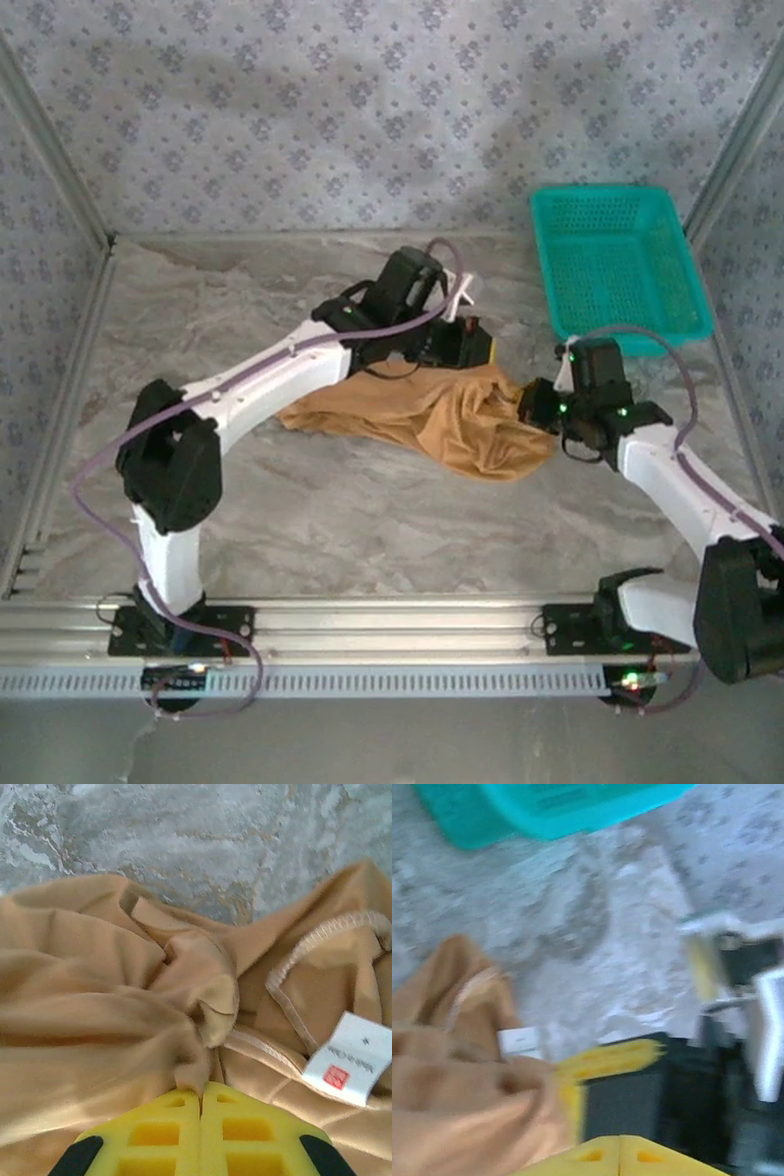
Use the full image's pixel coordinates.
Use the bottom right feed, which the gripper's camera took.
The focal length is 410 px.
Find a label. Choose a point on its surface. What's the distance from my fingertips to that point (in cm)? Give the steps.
Where the fingertips would meet: pixel (617, 1159), depth: about 9.3 cm
Label: pixel (521, 1041), depth: about 28.0 cm
Forward = object depth - fingertip depth = 28.0 - 9.3 = 18.7 cm
Right of the fingertips: about -6.4 cm
Down from the fingertips: about -1.1 cm
Straight-line distance = sqrt(forward^2 + right^2 + down^2) = sqrt(18.7^2 + (-6.4)^2 + (-1.1)^2) = 19.8 cm
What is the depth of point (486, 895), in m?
0.322
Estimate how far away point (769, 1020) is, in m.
0.155
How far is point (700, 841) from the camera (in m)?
0.531
